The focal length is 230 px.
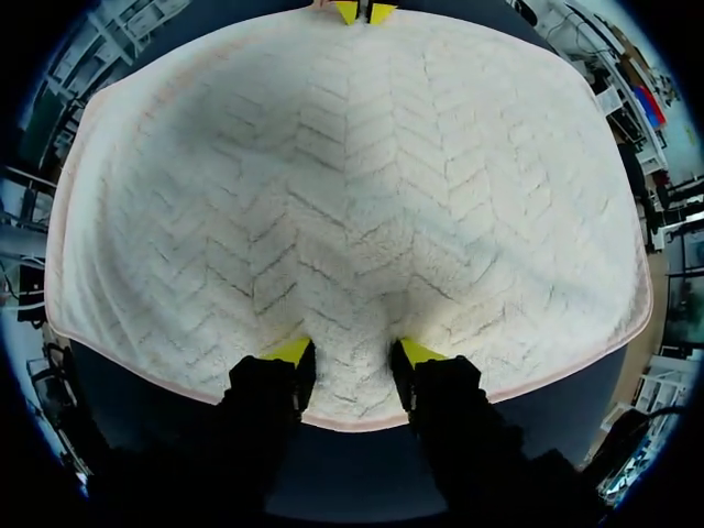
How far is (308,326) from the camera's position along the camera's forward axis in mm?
104

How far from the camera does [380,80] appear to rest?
118 mm

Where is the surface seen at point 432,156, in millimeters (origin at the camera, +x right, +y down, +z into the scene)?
(41, -57, 112)

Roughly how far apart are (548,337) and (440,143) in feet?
0.435

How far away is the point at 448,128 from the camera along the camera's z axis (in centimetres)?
11.5

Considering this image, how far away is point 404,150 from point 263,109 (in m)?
0.093

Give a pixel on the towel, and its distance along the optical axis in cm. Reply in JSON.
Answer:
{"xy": [352, 199], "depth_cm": 11.0}

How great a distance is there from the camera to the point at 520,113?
0.117m

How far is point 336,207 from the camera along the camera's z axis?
4.30 inches

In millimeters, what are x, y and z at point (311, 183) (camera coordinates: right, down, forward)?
(-23, -40, 111)

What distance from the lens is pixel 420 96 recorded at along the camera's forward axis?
0.117 metres

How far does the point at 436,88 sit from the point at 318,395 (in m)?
0.199

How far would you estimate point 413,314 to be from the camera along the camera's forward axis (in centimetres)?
10.4

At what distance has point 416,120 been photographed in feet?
0.377

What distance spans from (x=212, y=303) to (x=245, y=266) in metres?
0.029
